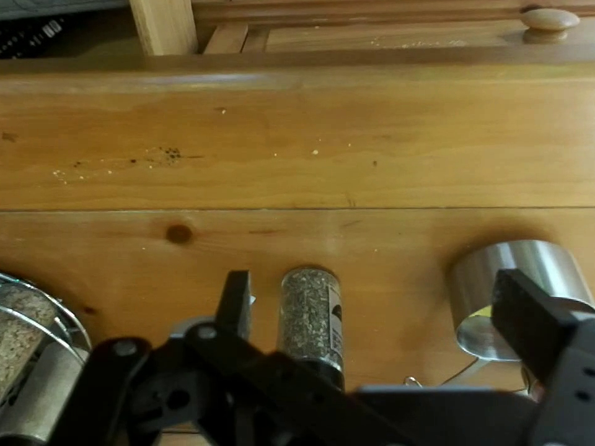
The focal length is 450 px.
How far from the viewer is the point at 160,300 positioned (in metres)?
0.350

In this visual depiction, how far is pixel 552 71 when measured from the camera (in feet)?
0.744

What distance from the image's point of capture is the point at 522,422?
86 mm

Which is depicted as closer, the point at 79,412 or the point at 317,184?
the point at 79,412

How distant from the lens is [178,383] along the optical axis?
0.111m

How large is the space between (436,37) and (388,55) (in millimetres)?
226

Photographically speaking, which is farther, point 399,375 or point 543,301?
point 399,375

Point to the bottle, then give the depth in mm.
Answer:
(310,312), 290 mm

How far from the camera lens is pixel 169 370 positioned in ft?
0.357

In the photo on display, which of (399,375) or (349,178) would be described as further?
(399,375)

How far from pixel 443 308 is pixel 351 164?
0.150 meters

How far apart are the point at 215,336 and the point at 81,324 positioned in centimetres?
30.9

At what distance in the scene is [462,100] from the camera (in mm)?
236

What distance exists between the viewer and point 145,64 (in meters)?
0.241

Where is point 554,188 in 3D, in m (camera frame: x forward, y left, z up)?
(0.269, -0.150, 0.020)

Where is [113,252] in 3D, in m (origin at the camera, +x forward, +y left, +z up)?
(0.317, 0.130, -0.021)

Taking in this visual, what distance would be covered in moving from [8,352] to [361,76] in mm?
274

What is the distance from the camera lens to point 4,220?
300 mm
